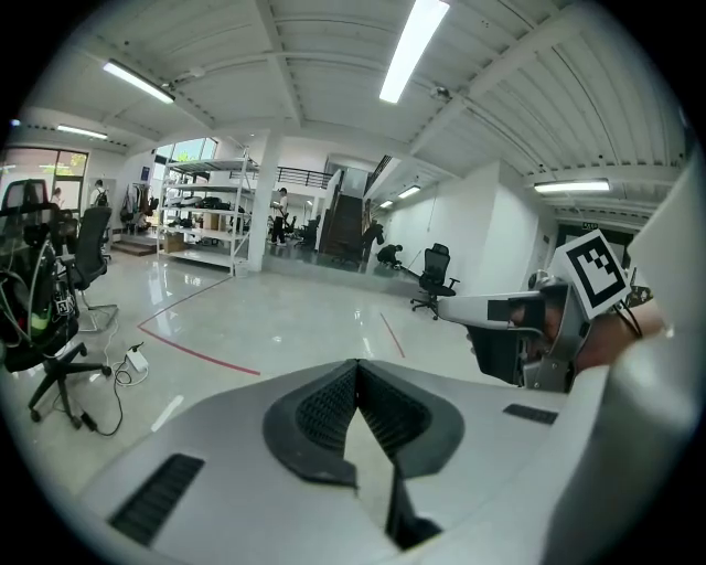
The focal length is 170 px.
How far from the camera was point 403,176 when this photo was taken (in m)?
3.794

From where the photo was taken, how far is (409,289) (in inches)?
128.30

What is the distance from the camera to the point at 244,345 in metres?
1.089

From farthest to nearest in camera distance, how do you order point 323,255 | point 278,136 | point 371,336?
1. point 323,255
2. point 278,136
3. point 371,336

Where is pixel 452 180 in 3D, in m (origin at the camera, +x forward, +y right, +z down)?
(3.025, 2.144, -2.288)

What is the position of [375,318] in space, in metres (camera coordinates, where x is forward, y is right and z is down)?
(2.080, 0.251, 0.446)

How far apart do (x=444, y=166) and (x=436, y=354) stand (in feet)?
10.826

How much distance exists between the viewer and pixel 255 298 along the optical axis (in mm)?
1847

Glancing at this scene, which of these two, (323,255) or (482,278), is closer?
(482,278)

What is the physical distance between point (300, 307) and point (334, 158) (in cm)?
794.0

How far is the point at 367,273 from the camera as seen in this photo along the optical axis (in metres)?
3.294

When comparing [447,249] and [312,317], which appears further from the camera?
[447,249]

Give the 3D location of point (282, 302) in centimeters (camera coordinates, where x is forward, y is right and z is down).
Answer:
(191.9, -89.0, 23.8)

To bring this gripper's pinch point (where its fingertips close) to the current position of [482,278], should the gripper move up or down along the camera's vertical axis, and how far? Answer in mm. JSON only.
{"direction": "up", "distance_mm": 130}

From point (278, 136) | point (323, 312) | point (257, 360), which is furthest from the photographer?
point (278, 136)

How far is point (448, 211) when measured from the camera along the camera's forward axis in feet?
10.399

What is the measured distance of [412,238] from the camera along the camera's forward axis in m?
4.682

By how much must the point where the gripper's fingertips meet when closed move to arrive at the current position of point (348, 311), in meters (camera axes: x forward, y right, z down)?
(1.993, -0.109, 0.310)

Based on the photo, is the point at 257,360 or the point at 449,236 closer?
the point at 257,360

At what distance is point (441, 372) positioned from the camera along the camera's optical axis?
4.186 feet

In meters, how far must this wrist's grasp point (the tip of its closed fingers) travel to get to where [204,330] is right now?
1.625

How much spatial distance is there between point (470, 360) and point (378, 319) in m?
1.169

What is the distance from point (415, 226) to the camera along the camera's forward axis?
14.980ft

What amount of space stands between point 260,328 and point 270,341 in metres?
0.213

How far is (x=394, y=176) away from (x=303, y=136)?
7.155 ft

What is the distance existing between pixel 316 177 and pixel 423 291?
7359mm

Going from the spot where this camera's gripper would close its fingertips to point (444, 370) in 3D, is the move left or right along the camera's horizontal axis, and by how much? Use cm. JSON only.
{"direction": "right", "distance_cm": 78.9}
